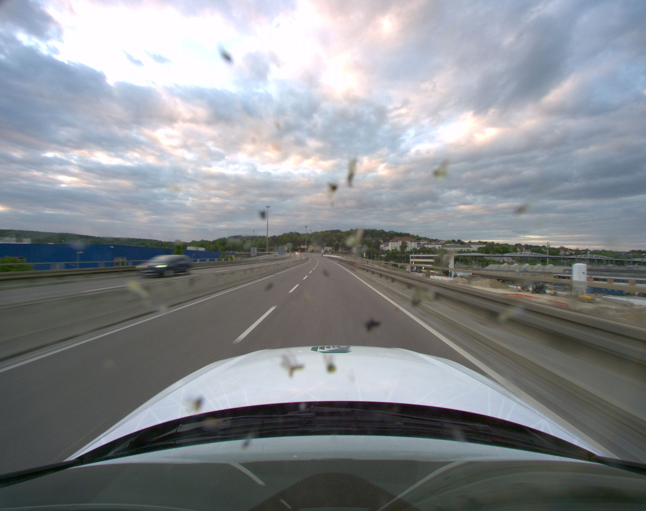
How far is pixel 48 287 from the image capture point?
12113 mm

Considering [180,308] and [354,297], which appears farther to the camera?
[354,297]

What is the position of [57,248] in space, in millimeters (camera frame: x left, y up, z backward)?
(61682, 1177, -55298)

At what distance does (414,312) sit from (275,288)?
7.31m

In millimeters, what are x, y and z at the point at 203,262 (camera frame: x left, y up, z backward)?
(15478, -1034, -30218)

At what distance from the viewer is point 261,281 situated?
1533cm

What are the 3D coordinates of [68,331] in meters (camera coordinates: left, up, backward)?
(5.16, -1.53, -4.82)

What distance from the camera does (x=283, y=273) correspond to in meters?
22.1

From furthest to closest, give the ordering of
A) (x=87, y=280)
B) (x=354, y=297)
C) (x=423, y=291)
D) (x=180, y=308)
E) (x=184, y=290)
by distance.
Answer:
(x=87, y=280)
(x=184, y=290)
(x=354, y=297)
(x=423, y=291)
(x=180, y=308)

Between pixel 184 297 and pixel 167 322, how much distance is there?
3.30 m

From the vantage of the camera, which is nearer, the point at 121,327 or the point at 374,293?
the point at 121,327

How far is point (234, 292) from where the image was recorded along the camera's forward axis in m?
10.5

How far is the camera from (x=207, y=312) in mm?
6909

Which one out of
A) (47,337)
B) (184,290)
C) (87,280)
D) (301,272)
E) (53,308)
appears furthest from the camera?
(301,272)

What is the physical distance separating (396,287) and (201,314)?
23.9ft

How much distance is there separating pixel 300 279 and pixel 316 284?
9.77ft

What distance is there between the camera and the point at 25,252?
178 feet

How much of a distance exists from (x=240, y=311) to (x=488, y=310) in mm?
5984

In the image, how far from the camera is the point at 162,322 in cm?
580

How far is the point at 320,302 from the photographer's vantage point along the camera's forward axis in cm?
797

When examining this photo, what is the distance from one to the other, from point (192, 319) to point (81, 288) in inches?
391

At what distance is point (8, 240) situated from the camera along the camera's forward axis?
6505 cm

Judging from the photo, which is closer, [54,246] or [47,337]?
[47,337]
